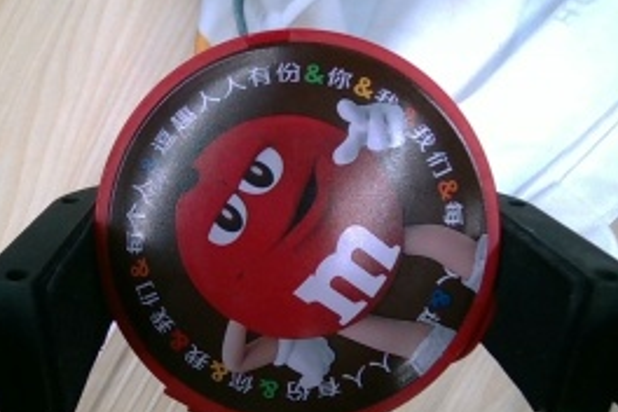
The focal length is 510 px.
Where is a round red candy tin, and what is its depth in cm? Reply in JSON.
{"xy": [298, 221], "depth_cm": 7.2}
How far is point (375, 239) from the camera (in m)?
0.072
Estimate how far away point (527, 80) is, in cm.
23.8
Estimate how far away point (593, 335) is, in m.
0.066
